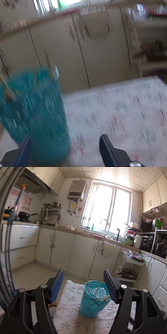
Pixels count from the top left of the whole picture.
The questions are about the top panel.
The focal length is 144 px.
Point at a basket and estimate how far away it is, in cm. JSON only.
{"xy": [31, 114], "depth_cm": 19.5}
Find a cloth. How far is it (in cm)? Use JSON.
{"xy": [148, 133], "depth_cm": 25.2}
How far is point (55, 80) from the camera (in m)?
0.206
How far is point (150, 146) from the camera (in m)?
0.223
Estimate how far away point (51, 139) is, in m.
0.232
